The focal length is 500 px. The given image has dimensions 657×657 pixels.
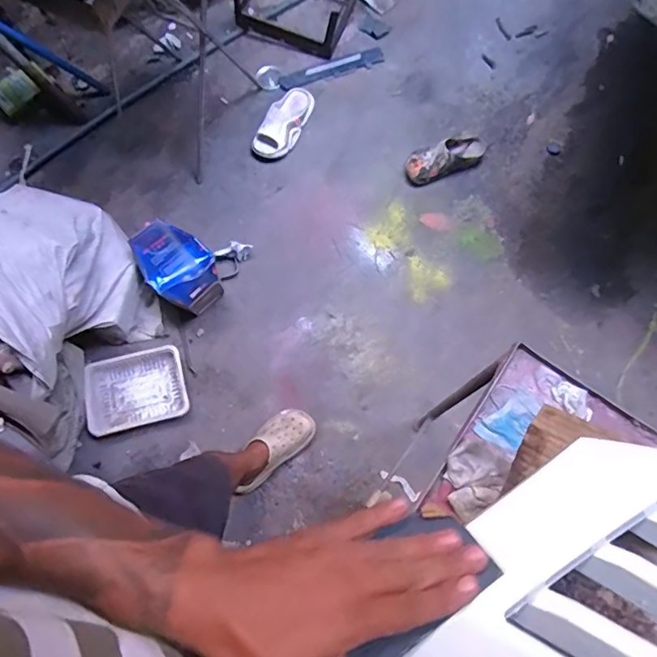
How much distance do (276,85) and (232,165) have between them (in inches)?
13.49

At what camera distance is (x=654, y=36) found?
1770 mm

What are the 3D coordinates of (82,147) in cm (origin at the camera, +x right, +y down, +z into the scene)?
(-79.1, -58.3, 161.0)

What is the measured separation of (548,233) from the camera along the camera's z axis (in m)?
1.559

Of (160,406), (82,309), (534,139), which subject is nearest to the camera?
(82,309)

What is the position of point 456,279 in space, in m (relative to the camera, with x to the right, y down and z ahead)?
(0.373, -0.143, 1.460)

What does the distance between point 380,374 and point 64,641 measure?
45.27 inches

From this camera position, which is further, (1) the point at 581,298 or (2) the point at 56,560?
(1) the point at 581,298

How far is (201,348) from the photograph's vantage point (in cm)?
139.8

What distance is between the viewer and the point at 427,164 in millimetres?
1514

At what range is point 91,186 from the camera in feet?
4.816

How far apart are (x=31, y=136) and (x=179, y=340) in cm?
89.4

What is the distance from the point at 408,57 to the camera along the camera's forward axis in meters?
1.713

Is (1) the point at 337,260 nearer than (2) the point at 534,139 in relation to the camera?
Yes

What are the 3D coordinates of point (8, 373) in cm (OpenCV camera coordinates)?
(-64.9, 9.1, 101.6)

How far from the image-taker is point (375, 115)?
5.385ft

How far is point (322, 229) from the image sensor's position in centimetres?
150.0

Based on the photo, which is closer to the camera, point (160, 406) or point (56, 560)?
point (56, 560)

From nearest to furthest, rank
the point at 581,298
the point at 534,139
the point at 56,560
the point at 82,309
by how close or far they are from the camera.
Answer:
the point at 56,560
the point at 82,309
the point at 581,298
the point at 534,139

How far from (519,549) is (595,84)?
185.7 centimetres

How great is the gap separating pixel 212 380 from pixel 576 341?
1.020 metres

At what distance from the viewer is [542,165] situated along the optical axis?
1.615 m

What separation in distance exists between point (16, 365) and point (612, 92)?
1.948 m
